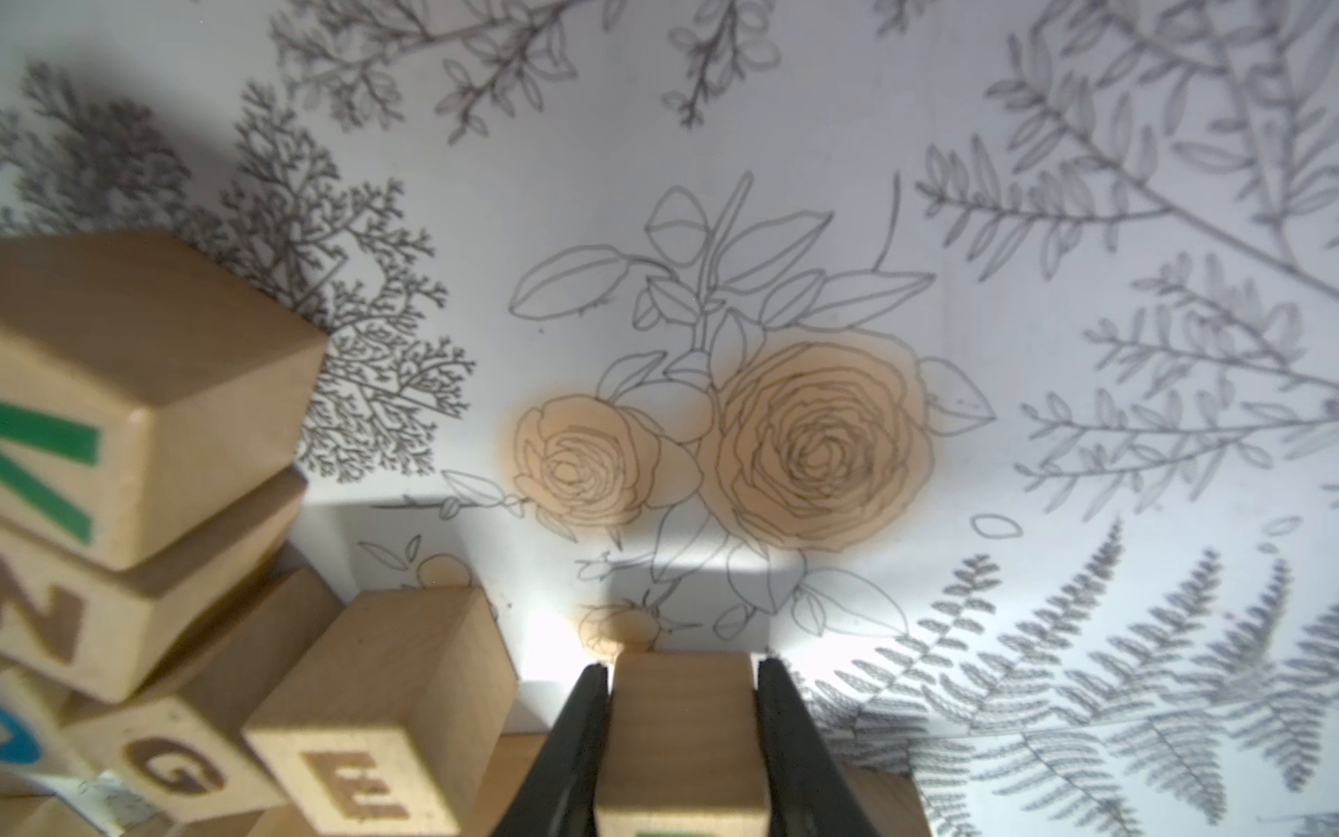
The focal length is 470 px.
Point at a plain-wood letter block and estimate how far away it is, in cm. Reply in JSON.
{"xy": [374, 734], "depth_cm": 7.5}
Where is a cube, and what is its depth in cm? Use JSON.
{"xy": [169, 742], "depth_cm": 8.0}
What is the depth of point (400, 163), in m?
0.068
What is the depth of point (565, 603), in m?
0.100
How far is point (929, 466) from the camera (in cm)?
8.1
